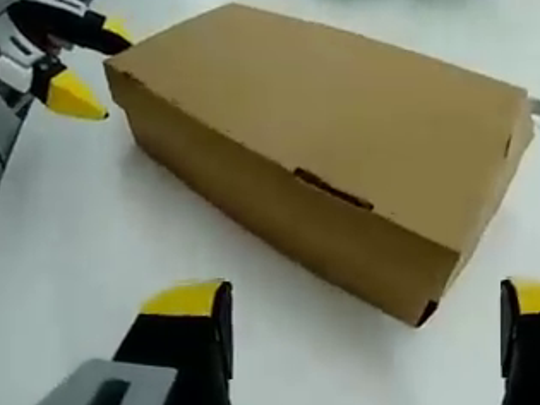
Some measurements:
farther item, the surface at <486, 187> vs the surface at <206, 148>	the surface at <206, 148>
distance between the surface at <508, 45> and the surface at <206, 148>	49 cm
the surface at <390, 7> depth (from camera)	55 cm
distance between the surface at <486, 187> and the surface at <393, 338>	10 cm
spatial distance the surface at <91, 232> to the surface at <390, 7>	58 cm
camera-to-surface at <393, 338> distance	19 cm
